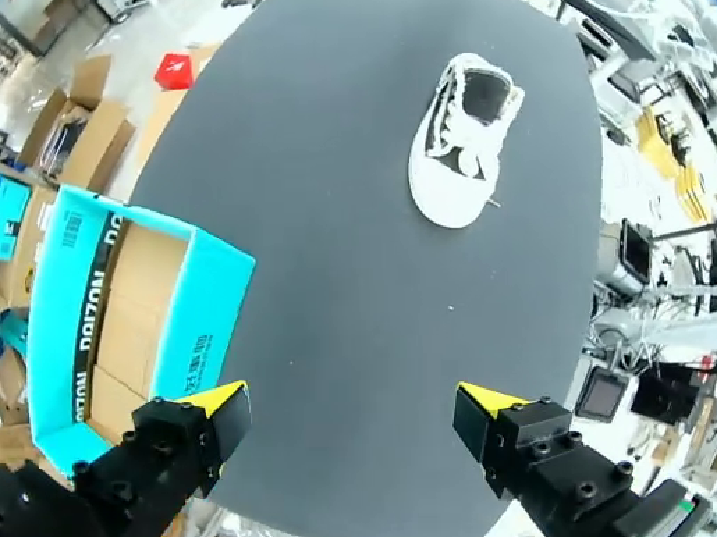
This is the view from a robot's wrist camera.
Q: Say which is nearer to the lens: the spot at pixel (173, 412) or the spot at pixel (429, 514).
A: the spot at pixel (173, 412)
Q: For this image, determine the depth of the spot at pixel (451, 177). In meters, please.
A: 0.289 m
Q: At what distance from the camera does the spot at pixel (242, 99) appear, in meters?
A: 0.349 m
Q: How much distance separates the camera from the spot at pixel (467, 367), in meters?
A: 0.320 m
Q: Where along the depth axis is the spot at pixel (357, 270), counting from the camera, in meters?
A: 0.327 m
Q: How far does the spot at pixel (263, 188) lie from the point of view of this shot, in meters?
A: 0.335 m
